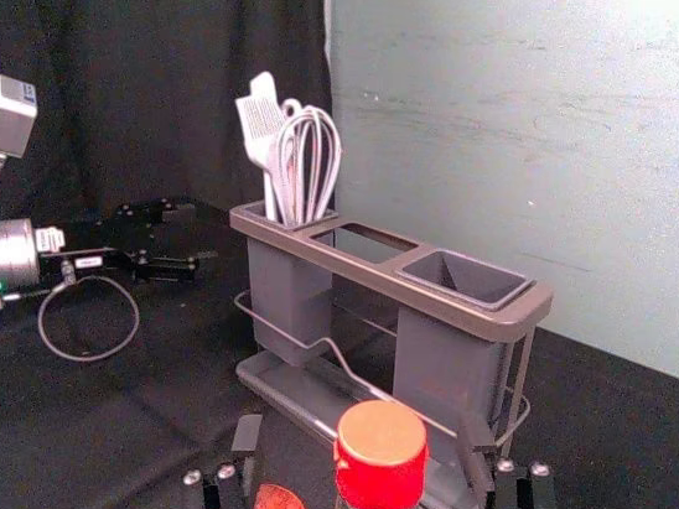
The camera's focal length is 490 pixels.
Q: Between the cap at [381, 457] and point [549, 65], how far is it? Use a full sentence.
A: Measured in 3D, the distance from point [549, 65] to the cap at [381, 457] is 73.1 centimeters.
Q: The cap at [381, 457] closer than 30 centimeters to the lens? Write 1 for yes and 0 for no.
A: 1
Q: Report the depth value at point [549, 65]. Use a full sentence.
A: The z-distance from the camera to point [549, 65] is 71.9 centimeters.
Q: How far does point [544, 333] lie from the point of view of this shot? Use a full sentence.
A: Measured from the camera, point [544, 333] is 52.7 centimeters away.
